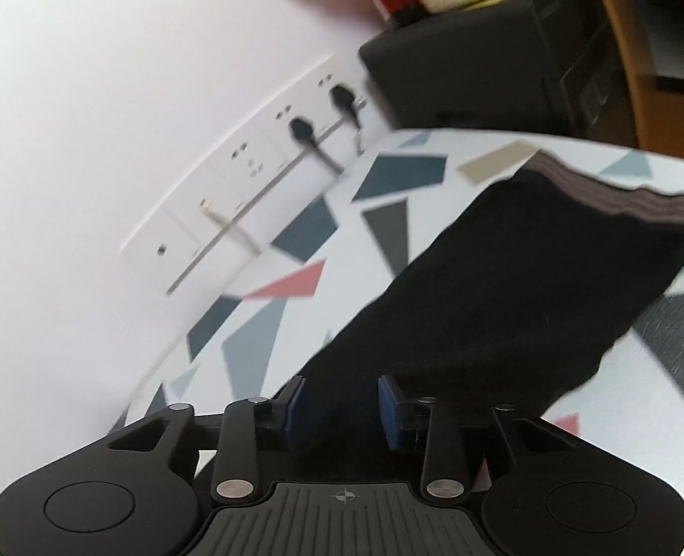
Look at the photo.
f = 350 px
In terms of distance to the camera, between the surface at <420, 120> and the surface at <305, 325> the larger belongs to the surface at <420, 120>.
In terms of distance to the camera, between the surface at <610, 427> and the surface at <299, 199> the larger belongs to the surface at <299, 199>.
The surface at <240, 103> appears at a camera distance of 17.5 inches.
